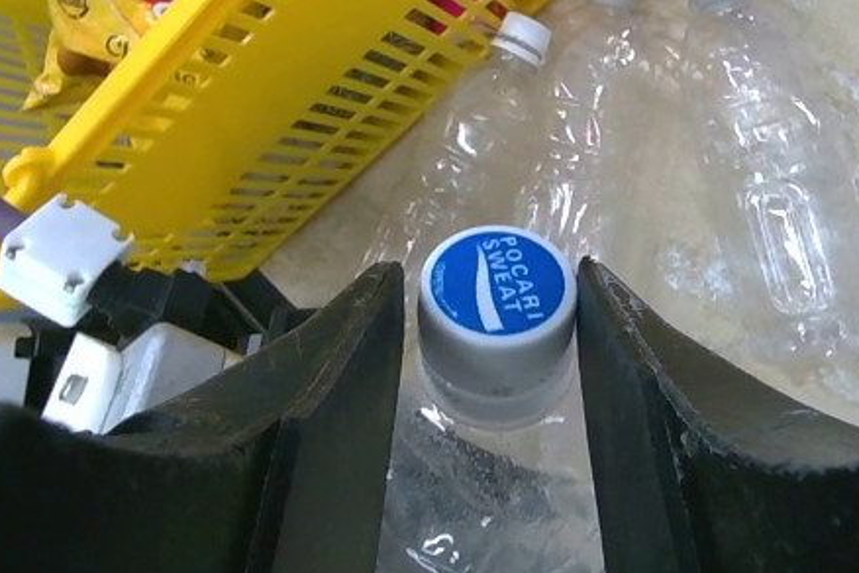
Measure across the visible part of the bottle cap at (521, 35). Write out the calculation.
True span ≈ 3.1 cm
Edges: (500, 25), (547, 49)
Span in the image = √((547 − 500)² + (49 − 25)²) = 53 px
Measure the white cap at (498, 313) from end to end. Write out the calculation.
True span ≈ 3.7 cm
Edges: (498, 226), (498, 428)
Span in the image = 428 − 226 = 202 px
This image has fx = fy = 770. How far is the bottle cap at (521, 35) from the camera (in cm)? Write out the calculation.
Distance = focal length × true span / span in the image = 770 × 3.1 / 53 = 45.0 cm
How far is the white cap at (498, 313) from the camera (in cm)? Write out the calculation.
Distance = focal length × true span / span in the image = 770 × 3.7 / 202 = 14.1 cm
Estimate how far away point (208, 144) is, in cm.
40.4
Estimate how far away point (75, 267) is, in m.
0.150
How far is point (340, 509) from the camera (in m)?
0.092
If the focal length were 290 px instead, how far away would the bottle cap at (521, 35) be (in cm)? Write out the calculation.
Distance = focal length × true span / span in the image = 290 × 3.1 / 53 = 17.0 cm
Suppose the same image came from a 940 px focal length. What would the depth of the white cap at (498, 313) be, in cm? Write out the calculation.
Distance = focal length × true span / span in the image = 940 × 3.7 / 202 = 17.2 cm
